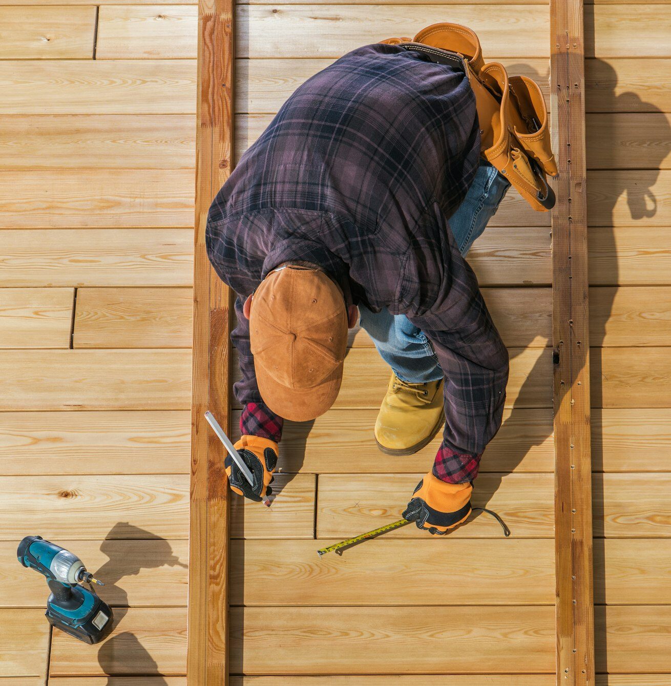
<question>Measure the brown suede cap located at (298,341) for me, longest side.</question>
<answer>~0.23 m</answer>
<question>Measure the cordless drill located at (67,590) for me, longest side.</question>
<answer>~0.26 m</answer>
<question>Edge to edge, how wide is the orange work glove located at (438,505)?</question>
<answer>~0.13 m</answer>
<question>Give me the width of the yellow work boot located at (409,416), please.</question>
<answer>~0.13 m</answer>
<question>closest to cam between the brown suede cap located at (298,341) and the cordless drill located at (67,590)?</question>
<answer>the brown suede cap</answer>
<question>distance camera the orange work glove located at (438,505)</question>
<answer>~1.74 m</answer>
